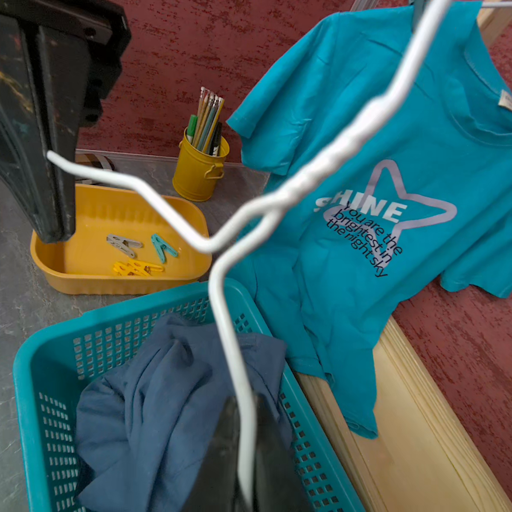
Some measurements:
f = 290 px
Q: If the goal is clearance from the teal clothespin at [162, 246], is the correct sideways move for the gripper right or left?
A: right
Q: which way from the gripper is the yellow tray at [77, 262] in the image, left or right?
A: left
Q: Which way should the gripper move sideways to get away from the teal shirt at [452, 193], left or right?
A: left
